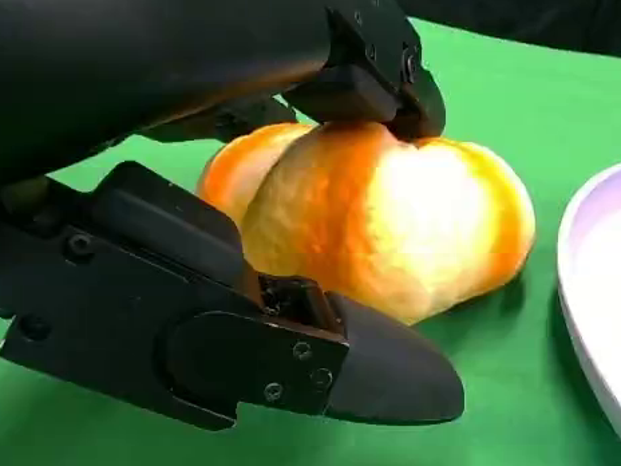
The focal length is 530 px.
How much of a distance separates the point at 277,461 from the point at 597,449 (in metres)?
0.076

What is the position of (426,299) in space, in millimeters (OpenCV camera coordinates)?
(28, 16, 127)

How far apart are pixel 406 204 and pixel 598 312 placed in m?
0.081

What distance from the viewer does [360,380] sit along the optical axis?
92 mm

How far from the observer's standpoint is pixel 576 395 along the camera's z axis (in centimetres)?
13.6

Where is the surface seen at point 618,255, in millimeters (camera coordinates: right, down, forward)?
(107, 8, 177)

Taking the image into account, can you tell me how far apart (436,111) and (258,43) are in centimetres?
8.2

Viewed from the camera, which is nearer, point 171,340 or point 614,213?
point 171,340

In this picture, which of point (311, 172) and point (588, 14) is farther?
point (588, 14)

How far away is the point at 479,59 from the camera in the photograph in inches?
14.12

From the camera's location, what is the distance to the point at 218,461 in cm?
12.1

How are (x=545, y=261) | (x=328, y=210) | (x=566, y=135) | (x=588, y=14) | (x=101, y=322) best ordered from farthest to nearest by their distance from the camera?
1. (x=588, y=14)
2. (x=566, y=135)
3. (x=545, y=261)
4. (x=328, y=210)
5. (x=101, y=322)

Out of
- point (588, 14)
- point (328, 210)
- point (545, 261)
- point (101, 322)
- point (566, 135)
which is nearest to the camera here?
point (101, 322)

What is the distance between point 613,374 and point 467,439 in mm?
37

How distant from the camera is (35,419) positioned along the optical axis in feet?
0.422

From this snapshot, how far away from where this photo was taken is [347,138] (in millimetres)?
124

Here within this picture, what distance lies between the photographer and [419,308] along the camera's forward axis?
12.7 cm

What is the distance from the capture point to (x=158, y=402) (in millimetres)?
85

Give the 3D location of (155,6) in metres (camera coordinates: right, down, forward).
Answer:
(-0.019, -0.028, 0.064)

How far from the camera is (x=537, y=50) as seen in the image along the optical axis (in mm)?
383

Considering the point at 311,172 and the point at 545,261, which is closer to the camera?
the point at 311,172

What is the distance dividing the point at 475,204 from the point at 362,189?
36 mm

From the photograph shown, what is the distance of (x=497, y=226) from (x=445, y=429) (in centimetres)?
5.4
